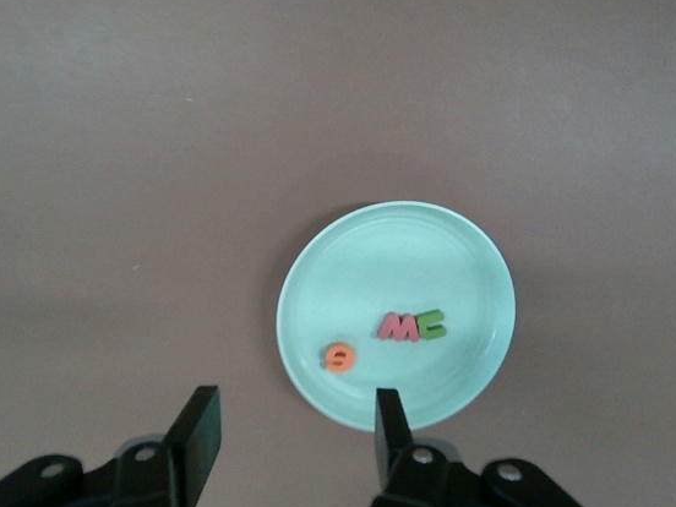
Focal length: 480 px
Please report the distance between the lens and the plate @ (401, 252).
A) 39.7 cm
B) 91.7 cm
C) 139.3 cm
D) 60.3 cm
A
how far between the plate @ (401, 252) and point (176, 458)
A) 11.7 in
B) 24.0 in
A
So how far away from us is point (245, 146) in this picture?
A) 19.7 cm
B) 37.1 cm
B
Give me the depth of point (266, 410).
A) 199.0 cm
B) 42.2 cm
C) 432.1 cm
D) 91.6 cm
B
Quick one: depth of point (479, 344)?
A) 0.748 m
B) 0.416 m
B
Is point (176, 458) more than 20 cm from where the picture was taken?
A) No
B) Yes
A
